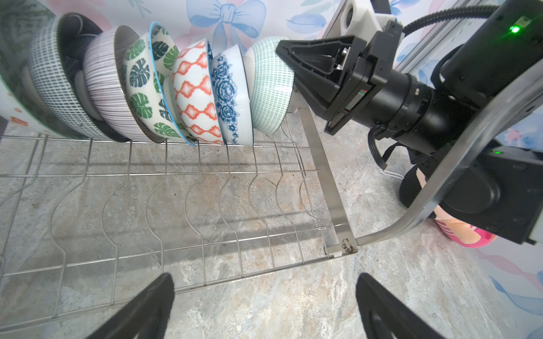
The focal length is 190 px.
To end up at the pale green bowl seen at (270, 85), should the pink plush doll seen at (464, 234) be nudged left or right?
left
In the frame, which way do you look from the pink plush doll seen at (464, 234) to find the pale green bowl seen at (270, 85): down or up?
up
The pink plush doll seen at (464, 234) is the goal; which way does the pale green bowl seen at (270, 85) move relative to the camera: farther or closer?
farther
